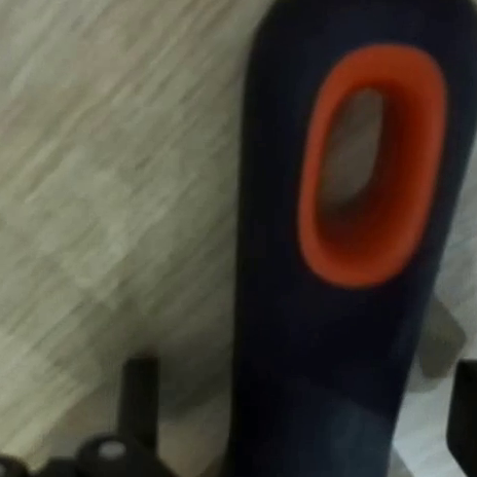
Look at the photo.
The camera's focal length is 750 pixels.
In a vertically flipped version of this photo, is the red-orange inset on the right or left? right
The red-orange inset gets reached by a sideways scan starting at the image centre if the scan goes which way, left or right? right
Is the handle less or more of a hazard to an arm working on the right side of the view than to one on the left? more
